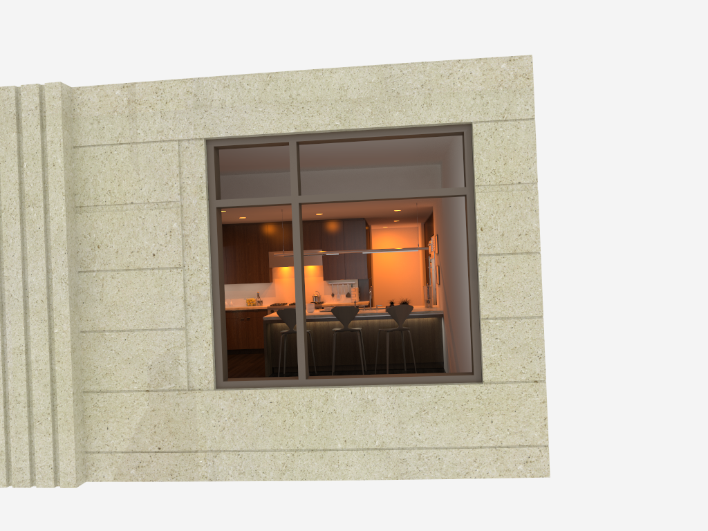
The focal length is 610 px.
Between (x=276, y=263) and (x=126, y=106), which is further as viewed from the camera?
(x=276, y=263)

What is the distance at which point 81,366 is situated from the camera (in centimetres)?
546

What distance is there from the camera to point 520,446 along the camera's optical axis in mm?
5121

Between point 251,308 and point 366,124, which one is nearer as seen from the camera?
point 366,124

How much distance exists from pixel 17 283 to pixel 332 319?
4698mm

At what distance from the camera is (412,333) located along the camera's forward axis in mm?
9438

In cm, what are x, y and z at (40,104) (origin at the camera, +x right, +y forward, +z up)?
(-274, 536, 141)

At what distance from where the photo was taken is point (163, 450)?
212 inches

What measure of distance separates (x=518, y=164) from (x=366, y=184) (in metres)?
3.74

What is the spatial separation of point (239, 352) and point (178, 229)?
7.06 meters

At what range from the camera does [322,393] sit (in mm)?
5239

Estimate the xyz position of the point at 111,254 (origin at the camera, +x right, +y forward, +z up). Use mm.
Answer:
(-2146, 5430, 101)

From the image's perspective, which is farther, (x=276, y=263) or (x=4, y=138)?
(x=276, y=263)

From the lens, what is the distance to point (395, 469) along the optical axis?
17.0 feet

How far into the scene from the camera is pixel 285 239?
12.3m

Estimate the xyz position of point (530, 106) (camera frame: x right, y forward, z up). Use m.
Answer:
(1.47, 5.11, 1.33)

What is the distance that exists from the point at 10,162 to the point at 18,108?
1.59 ft

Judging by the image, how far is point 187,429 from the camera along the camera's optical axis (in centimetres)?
535

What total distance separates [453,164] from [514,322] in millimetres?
2320

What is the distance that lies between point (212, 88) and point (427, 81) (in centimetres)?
186

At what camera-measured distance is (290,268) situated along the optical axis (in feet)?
41.3
